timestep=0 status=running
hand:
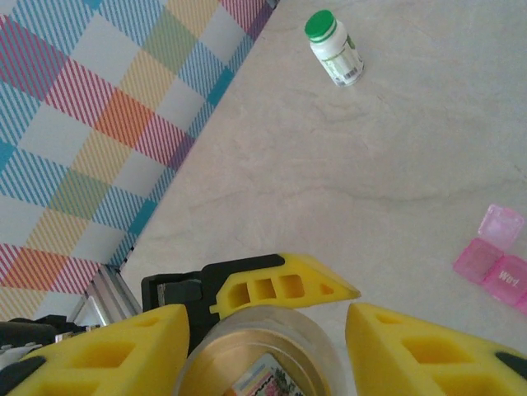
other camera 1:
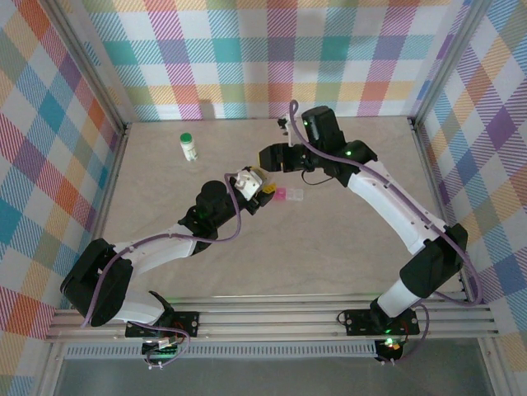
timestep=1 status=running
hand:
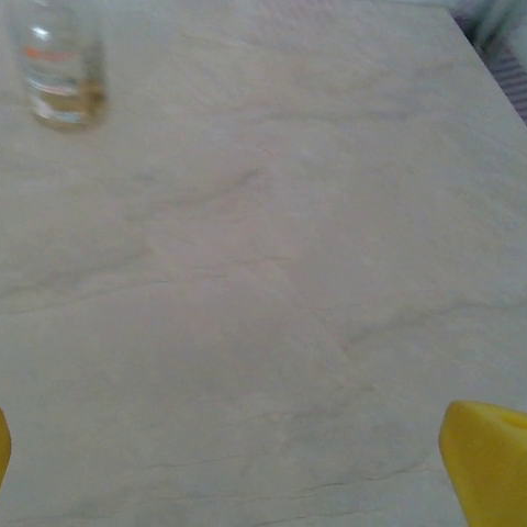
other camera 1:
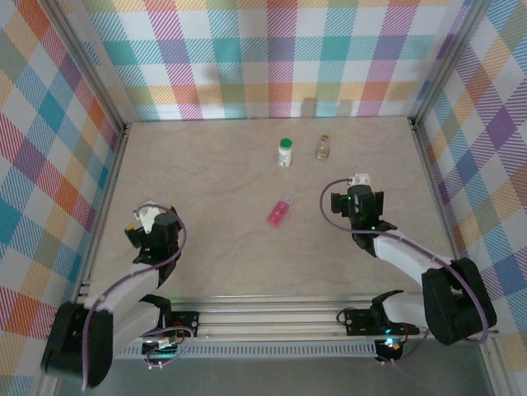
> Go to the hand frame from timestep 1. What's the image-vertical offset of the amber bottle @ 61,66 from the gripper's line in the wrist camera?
Go 66 mm up.
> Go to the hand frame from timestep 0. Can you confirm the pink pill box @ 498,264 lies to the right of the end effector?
Yes
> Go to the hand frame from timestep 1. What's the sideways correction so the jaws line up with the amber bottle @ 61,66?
That's 89 mm to the left.
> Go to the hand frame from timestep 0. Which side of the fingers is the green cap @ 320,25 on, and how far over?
Close to 74 mm to the right.
